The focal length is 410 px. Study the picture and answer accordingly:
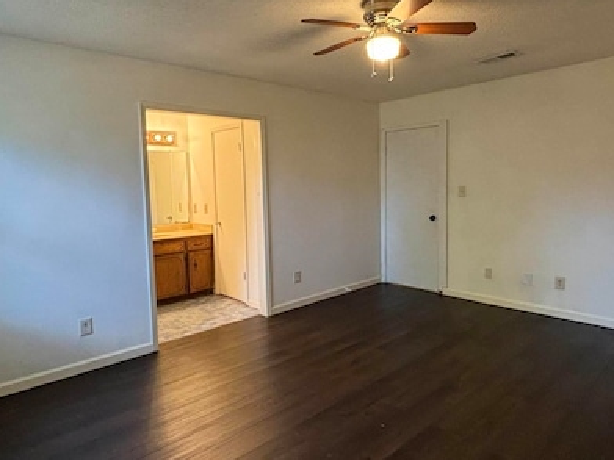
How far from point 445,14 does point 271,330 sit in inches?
119

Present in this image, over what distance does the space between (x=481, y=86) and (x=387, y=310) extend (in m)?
2.67

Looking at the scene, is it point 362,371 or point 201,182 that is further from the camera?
point 201,182

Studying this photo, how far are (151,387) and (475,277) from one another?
3531mm

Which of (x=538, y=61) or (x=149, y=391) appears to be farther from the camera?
(x=538, y=61)

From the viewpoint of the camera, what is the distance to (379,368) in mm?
3119

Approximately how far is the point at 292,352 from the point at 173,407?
106 centimetres

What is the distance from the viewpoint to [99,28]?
2665 millimetres

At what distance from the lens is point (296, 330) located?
13.0 feet

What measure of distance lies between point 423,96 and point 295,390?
3.75 m

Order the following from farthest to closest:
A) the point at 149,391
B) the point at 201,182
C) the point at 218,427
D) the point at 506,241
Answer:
1. the point at 201,182
2. the point at 506,241
3. the point at 149,391
4. the point at 218,427

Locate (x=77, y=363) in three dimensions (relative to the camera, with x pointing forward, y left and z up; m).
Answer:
(3.19, 1.73, -1.00)

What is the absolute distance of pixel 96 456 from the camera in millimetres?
2253

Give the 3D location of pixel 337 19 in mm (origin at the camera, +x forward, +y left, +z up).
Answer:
(2557, -201, 1365)

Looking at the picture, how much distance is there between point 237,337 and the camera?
3.85 metres

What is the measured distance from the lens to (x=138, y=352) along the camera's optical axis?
3.50m

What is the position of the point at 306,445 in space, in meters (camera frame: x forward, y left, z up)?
(2.26, 0.00, -1.15)

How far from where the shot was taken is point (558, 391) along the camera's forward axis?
2.69 m

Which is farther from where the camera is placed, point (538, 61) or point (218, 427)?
point (538, 61)

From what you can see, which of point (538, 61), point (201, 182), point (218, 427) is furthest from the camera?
point (201, 182)

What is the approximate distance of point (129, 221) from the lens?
11.1 ft

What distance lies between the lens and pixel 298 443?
2.28 m

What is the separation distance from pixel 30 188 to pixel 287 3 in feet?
7.09
